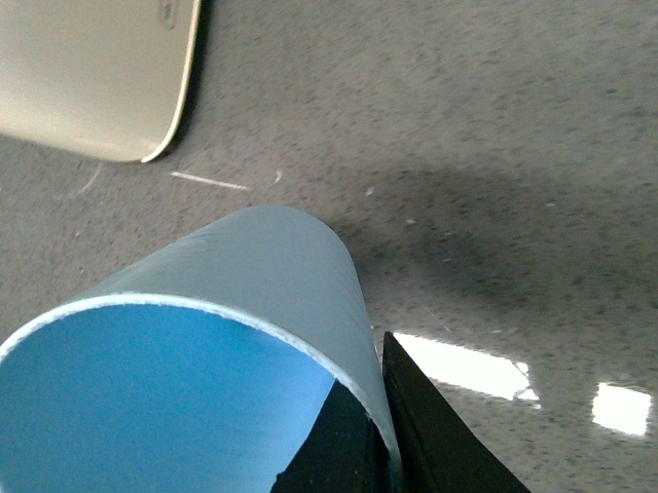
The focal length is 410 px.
Operator: Between point x=263, y=102 and point x=587, y=257, which is at greater depth?
Robot: It's point x=263, y=102.
Operator: Judging by depth only, is point x=242, y=29 nearer to the viewer than point x=533, y=167? (Y/N)
Robot: N
Operator: Give me the depth of point x=85, y=248.
Robot: About 39.8 centimeters.
Operator: please estimate depth for point x=536, y=252
Robot: Around 22.2 centimeters.
Operator: Find the distance between point x=290, y=33 and the camera.
Robot: The depth is 30.0 centimeters.
Operator: Distance of point x=290, y=33 relative to point x=587, y=257?
Robot: Close to 24.8 centimeters.
